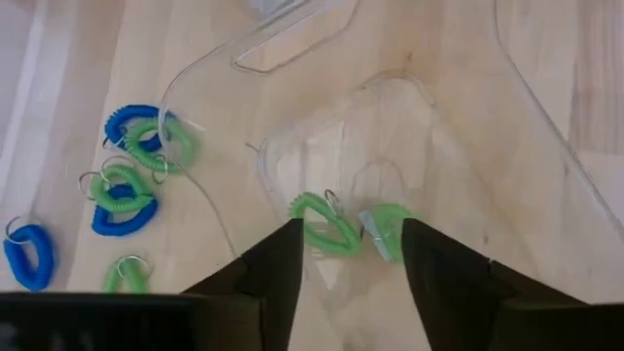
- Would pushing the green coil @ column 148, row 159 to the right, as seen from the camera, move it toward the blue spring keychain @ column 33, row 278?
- no
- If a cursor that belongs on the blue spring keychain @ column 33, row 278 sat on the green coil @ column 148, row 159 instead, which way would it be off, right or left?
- right
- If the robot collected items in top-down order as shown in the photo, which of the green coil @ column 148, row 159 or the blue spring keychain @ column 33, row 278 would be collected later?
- the blue spring keychain
